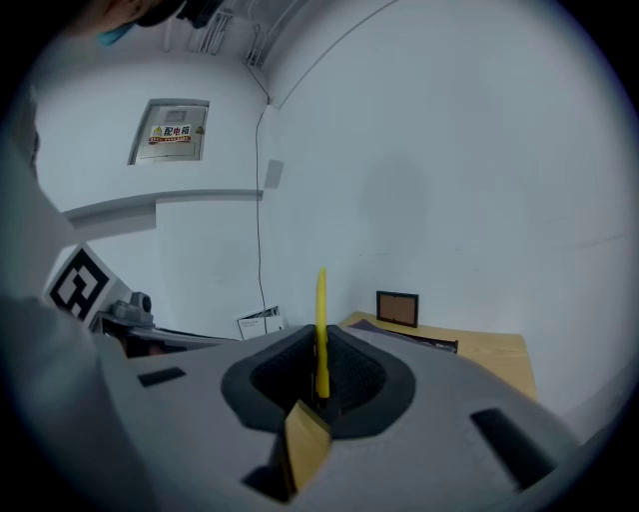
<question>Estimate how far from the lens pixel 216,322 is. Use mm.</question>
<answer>Around 758 mm</answer>
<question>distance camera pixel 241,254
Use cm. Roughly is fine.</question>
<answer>Around 88 cm</answer>
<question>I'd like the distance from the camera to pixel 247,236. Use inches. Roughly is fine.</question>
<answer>Around 36 in</answer>
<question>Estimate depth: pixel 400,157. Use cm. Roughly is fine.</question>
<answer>Around 40 cm</answer>
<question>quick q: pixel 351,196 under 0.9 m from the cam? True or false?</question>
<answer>True</answer>
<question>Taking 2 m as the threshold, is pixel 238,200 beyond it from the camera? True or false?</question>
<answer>False</answer>
